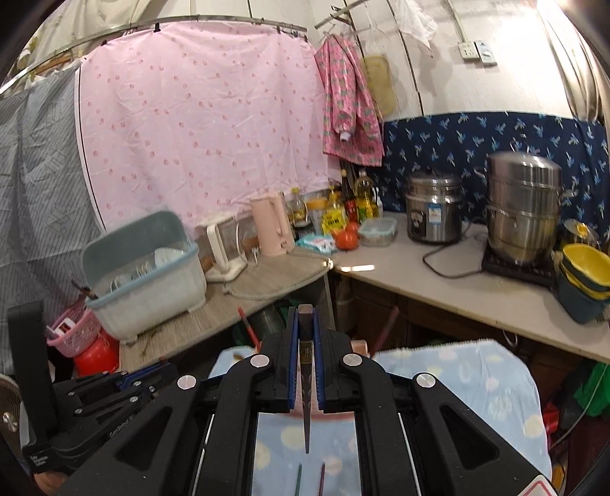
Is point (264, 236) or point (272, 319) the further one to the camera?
point (264, 236)

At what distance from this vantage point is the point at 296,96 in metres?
1.017

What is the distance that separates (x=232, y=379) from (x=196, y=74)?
1062 millimetres

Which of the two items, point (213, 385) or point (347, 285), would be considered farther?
point (347, 285)

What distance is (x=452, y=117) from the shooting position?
2.462ft

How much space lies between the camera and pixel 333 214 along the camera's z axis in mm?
1031

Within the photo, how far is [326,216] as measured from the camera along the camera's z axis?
1.048 meters

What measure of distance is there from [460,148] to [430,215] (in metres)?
0.385

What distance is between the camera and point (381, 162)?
43.60 inches

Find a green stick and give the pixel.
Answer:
(298, 477)

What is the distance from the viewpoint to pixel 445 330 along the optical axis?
2.167 ft

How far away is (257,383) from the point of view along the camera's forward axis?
0.235 ft

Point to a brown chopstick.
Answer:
(306,400)

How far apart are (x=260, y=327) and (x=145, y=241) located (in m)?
0.538

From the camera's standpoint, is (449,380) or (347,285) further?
(347,285)

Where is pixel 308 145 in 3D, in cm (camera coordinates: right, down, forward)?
(0.9, -57.8, 114.1)

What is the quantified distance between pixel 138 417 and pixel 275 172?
1099 millimetres

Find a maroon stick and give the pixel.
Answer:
(321, 477)

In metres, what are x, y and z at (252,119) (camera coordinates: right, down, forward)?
(-0.239, -0.603, 0.897)

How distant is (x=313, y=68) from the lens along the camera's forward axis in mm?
998
